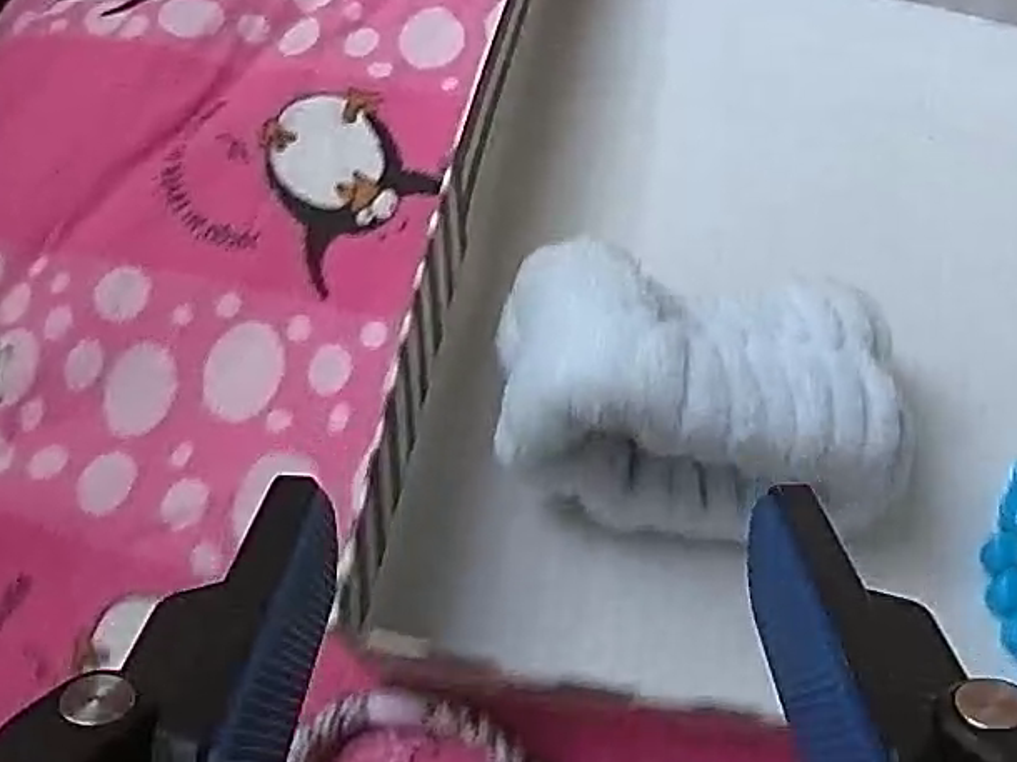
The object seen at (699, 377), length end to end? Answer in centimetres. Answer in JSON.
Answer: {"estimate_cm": 7.8}
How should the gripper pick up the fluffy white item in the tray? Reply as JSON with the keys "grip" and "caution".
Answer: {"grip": "close the jaws gently around its sides", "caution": "it is soft and will squash, so lift slowly"}
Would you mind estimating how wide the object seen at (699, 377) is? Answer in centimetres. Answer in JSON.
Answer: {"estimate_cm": 4.8}
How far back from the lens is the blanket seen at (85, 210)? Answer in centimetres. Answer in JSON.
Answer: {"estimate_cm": 24.6}
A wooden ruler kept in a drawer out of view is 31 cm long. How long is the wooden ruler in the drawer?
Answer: 31 cm
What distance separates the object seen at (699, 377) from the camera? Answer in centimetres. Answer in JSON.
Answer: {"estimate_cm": 17.6}
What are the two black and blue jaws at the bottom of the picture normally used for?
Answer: Gripping and picking up objects
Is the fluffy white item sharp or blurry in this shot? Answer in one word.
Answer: Blurry
